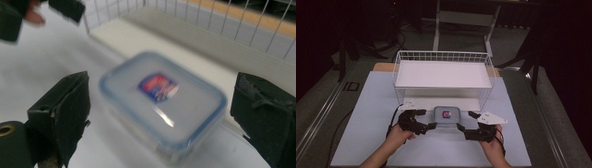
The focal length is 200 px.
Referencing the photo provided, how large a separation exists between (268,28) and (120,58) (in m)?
0.290

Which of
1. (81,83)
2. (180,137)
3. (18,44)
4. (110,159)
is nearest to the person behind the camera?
(81,83)

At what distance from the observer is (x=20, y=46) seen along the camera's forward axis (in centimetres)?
36.1

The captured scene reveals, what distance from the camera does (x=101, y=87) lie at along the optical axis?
220 mm

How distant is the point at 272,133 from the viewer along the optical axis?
77 millimetres

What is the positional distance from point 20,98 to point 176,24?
290mm

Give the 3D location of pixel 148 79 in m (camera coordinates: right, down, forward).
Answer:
(0.000, -0.005, 0.222)

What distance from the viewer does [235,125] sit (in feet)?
0.764

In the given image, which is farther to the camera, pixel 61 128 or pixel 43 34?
pixel 43 34

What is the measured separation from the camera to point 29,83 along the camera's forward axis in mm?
295

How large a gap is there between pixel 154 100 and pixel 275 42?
266 millimetres

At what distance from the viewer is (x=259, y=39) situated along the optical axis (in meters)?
0.348

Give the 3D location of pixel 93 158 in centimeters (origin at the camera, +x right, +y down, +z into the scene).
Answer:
(-5.9, 8.0, 21.6)

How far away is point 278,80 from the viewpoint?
276mm

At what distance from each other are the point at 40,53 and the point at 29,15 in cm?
14.2

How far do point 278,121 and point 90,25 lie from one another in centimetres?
39.6

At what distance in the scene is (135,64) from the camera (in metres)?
0.244

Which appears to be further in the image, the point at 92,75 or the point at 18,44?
the point at 18,44

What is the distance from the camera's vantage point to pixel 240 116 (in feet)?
0.312

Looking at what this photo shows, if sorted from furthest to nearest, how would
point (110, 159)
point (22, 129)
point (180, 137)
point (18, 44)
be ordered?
point (18, 44)
point (110, 159)
point (180, 137)
point (22, 129)

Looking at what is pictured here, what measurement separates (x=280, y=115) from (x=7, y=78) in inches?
13.90

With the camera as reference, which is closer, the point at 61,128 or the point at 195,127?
the point at 61,128

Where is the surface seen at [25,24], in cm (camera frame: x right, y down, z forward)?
(-26.6, -12.9, 41.7)
